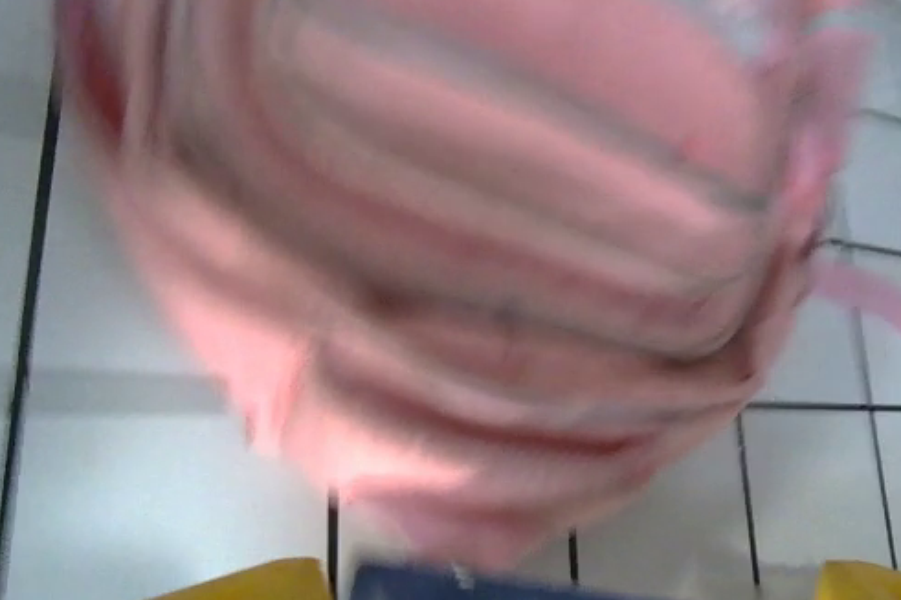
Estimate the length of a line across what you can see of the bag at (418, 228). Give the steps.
Actual size: about 32.3 cm
Opposite edges: (118, 228), (821, 228)
Apparent size = 821 - 118 = 703 px
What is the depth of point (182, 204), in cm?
21.3
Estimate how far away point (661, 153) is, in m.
0.31
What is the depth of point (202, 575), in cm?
24.1
